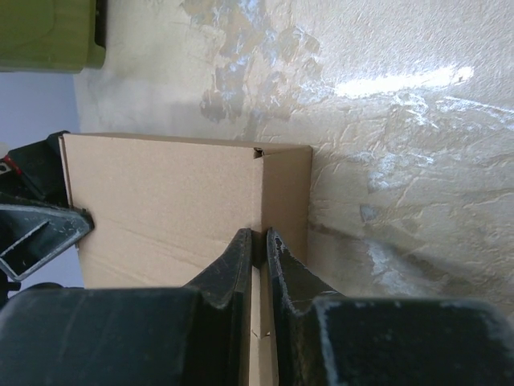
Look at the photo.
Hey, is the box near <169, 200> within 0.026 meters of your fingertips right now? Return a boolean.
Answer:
false
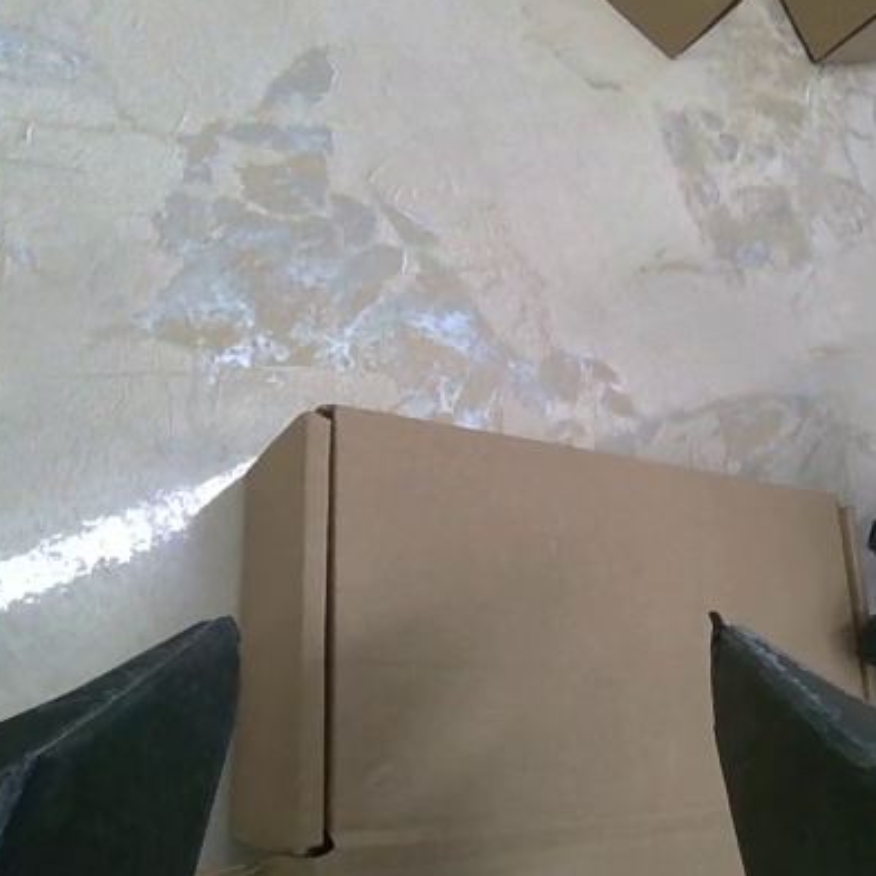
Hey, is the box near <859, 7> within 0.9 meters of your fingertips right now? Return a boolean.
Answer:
true
